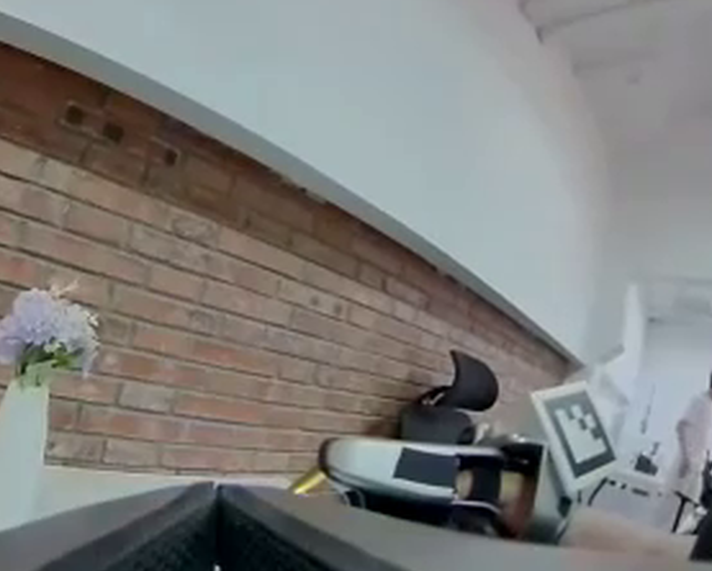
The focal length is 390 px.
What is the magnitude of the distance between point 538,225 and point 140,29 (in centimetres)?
170.3

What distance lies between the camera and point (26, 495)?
328 mm

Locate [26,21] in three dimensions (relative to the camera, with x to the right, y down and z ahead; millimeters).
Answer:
(-420, -386, 347)

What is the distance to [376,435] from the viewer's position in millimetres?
1217

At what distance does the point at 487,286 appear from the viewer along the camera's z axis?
1.404 metres

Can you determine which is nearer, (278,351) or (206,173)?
(206,173)

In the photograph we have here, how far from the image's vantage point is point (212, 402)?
2.527 feet

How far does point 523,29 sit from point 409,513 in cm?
212.6

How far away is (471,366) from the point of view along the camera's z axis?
127.3 cm

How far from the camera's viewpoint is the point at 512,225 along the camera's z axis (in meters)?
1.523

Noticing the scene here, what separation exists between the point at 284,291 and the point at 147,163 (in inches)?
16.57

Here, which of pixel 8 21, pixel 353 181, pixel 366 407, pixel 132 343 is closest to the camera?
pixel 8 21

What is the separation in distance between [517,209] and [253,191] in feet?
3.729

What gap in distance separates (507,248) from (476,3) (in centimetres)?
91.7

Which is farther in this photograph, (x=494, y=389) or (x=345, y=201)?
(x=494, y=389)

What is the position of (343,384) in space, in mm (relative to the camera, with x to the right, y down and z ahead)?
(-28, 272, 1075)

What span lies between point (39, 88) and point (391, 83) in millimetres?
791

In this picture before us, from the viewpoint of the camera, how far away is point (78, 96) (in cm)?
52.3

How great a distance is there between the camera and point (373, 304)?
3.756ft

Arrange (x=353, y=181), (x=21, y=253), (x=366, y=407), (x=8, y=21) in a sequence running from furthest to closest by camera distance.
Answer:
(x=366, y=407), (x=353, y=181), (x=21, y=253), (x=8, y=21)

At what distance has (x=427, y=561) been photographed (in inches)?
2.75

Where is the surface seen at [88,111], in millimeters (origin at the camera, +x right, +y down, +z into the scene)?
(-448, -321, 540)
